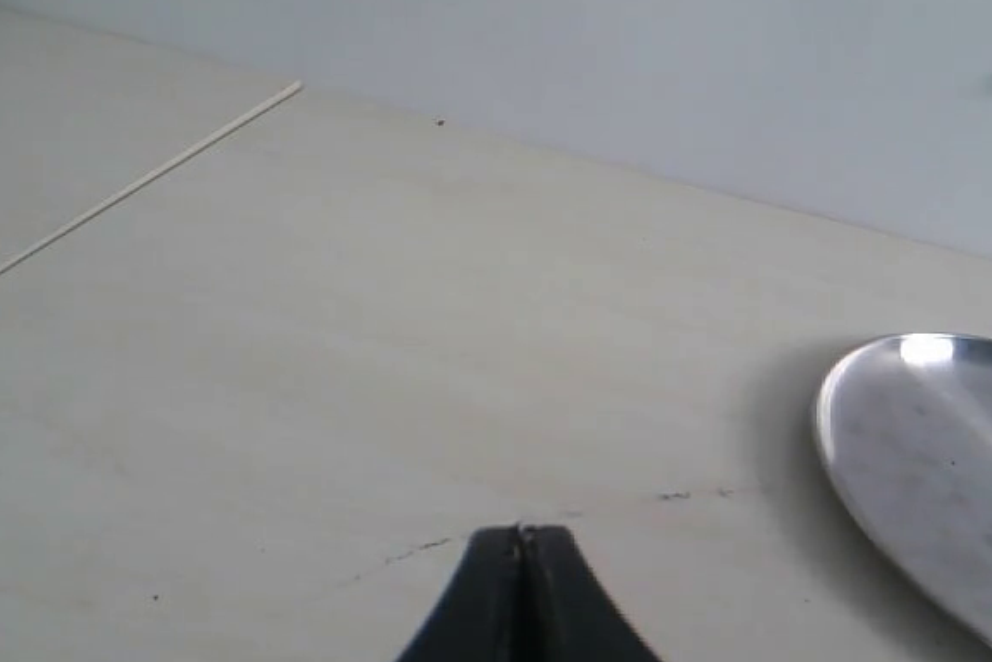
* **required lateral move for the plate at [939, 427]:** Right
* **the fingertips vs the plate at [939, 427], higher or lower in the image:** Lower
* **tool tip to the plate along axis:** 0.309 m
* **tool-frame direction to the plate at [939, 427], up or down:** Down
